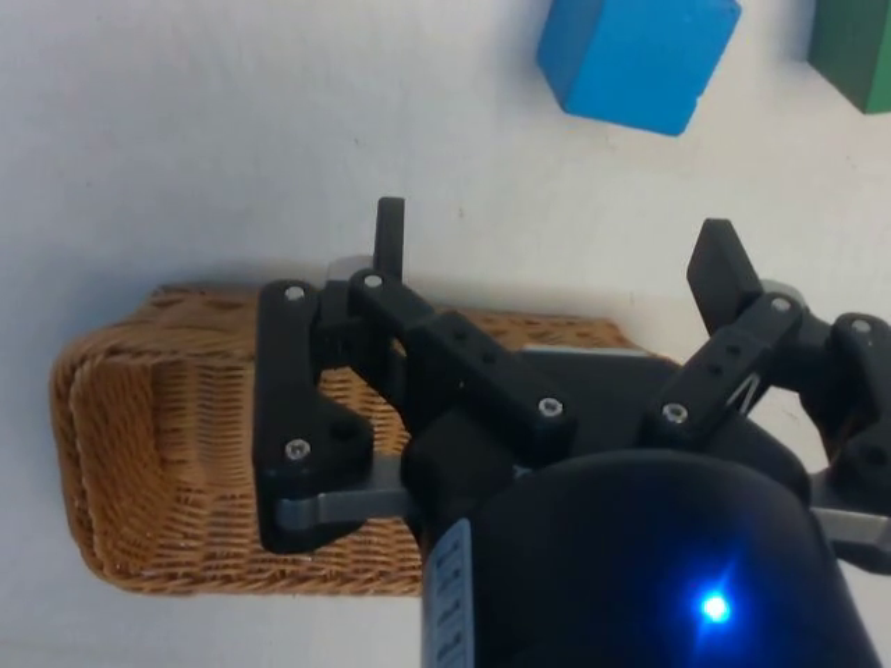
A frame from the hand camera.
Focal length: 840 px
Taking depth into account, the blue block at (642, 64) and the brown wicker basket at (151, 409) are 0.282 meters apart.
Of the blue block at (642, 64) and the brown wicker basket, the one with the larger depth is the brown wicker basket.
